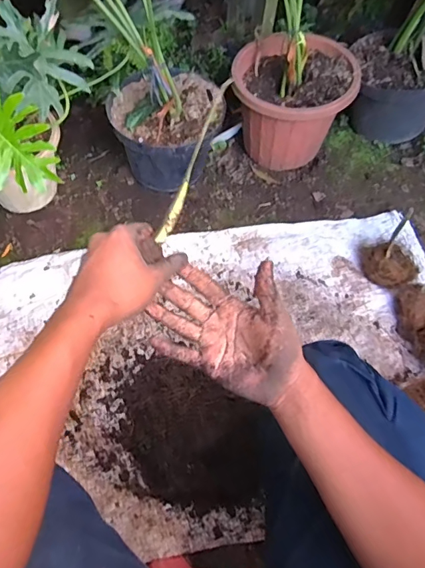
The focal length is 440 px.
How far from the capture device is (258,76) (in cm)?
108.6

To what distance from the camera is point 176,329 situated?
46.9cm

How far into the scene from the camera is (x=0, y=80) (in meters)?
0.70

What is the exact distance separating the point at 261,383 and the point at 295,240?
0.64 meters

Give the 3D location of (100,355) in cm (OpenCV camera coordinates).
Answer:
(-23.0, 14.5, 87.0)

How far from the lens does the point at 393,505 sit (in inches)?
16.00

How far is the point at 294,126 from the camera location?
1032mm

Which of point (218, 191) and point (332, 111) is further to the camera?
point (218, 191)

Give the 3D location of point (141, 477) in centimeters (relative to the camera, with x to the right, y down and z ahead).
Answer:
(-12.5, 33.5, 75.5)

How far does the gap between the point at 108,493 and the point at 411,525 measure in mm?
504

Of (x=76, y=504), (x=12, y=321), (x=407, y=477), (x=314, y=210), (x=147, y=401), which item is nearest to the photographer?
(x=76, y=504)

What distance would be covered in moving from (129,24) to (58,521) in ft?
2.92

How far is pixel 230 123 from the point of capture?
1.34 metres

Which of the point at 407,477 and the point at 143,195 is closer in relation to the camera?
the point at 407,477

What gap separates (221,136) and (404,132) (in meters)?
0.48

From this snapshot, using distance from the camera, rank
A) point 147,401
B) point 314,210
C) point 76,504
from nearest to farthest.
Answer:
point 76,504 → point 147,401 → point 314,210

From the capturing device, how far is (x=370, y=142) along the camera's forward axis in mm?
1248

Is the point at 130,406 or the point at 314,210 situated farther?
the point at 314,210

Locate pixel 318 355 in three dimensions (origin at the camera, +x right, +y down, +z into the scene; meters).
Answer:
(0.151, 0.103, 0.646)

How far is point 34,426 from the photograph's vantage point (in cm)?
27.4

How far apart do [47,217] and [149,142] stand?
1.088 feet

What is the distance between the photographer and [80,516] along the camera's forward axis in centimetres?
35.3

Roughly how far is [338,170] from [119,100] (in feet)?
1.95
